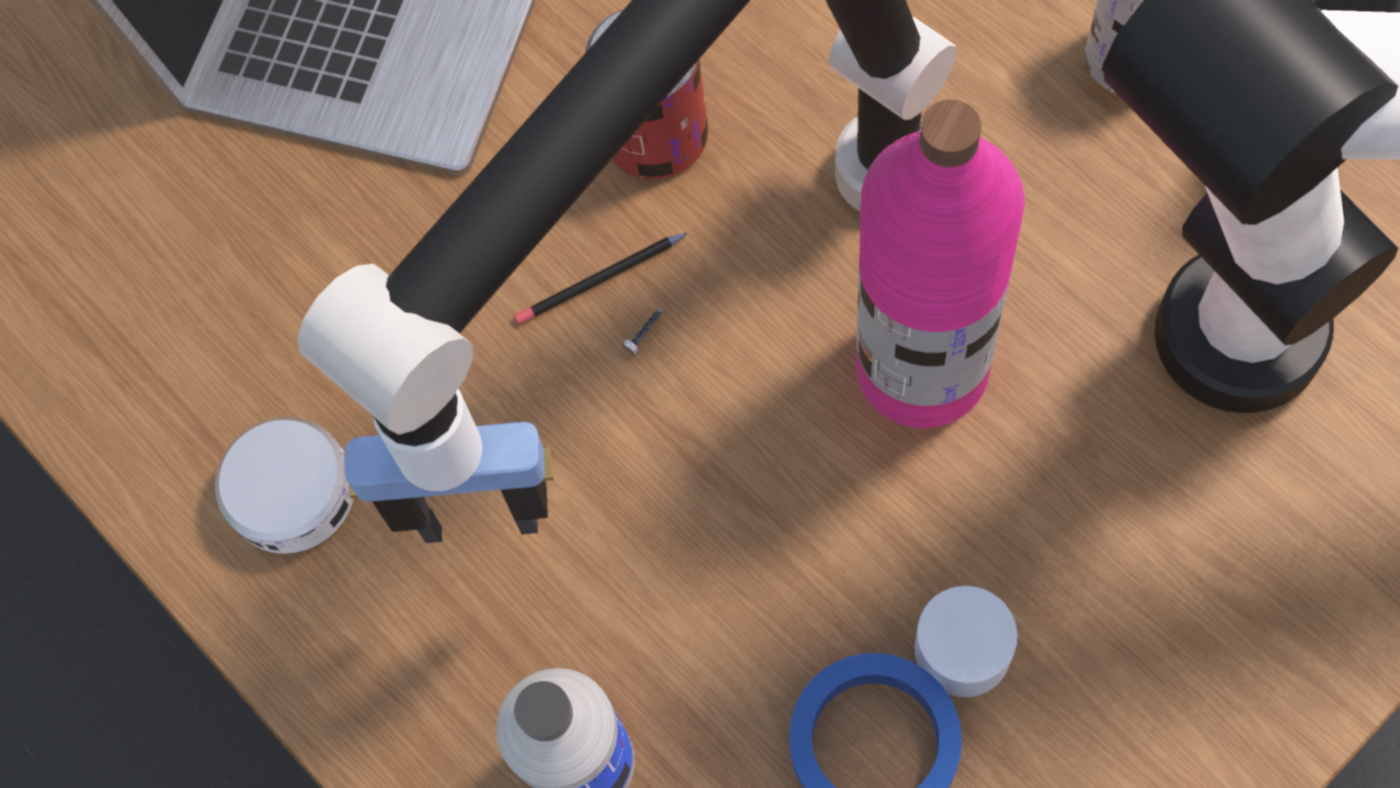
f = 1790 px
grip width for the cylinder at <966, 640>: 2.4 in
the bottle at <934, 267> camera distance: 37.3 in
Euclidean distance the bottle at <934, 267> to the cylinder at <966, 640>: 9.8 in
